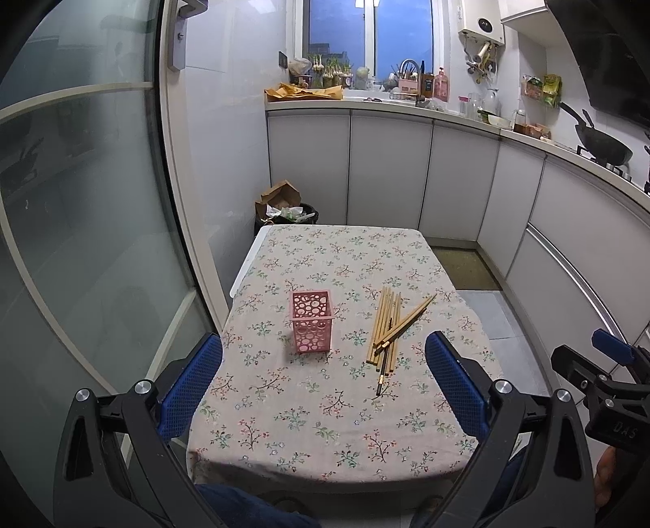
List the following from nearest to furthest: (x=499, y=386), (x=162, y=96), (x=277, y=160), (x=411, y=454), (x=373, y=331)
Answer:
(x=499, y=386)
(x=162, y=96)
(x=411, y=454)
(x=373, y=331)
(x=277, y=160)

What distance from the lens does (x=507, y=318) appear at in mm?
927

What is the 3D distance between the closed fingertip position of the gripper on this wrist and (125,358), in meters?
0.293

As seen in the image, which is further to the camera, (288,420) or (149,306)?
(288,420)

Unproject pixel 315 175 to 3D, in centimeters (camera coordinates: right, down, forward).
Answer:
(-4.6, -45.1, 119.7)

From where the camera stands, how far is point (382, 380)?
417mm

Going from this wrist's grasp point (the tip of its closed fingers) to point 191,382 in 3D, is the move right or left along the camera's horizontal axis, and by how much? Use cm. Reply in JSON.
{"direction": "left", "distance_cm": 5.3}

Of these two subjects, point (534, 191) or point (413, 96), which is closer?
point (534, 191)

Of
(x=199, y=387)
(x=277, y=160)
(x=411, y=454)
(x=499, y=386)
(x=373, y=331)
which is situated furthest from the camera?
(x=277, y=160)

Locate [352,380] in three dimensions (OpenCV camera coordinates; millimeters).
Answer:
(50, 208, 423)

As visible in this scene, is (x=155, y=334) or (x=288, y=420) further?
(x=288, y=420)

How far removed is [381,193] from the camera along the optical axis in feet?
4.006

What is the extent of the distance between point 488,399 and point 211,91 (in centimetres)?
83.4

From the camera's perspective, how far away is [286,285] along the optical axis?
641mm

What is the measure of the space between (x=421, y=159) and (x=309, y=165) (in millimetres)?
556

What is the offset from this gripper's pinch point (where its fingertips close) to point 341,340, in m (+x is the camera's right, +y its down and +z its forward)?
(0.034, 0.119, 0.371)

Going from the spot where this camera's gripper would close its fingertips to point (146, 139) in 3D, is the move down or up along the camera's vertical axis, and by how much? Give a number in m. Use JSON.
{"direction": "up", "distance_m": 0.213}

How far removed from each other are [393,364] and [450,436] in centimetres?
18.6

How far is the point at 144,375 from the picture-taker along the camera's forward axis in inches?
10.39

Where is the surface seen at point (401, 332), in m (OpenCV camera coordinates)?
(0.167, 0.145, 0.515)

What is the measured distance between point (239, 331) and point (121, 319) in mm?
285

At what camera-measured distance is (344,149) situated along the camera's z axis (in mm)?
1111

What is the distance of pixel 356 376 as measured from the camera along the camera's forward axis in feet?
1.416

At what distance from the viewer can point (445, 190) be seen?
1.173m

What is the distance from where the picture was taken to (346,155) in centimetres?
112.5

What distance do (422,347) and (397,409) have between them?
0.514 ft

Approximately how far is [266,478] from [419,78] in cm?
195.1
